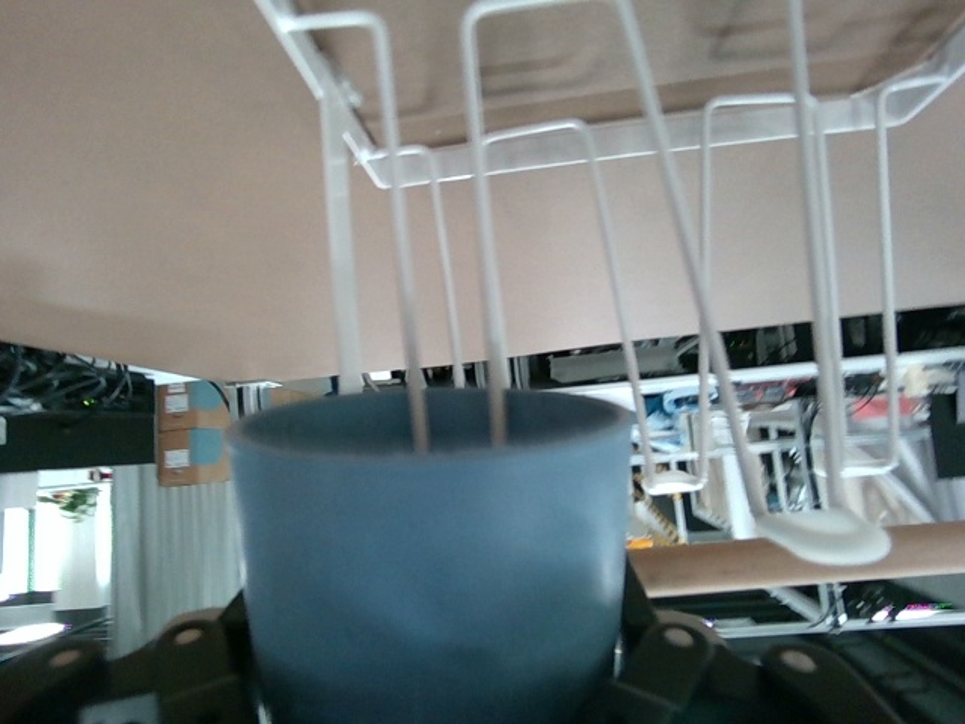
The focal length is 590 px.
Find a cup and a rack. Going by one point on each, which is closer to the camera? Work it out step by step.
Cup: pixel (438, 560), depth ≈ 8.6 cm
Rack: pixel (603, 144), depth ≈ 26.0 cm
Compare the depths: 8.6 < 26.0
Closer to the camera: cup
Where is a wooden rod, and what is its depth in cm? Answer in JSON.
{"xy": [920, 551], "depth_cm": 15.6}
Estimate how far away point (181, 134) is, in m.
0.226
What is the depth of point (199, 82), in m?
0.197
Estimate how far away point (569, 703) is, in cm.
9.9
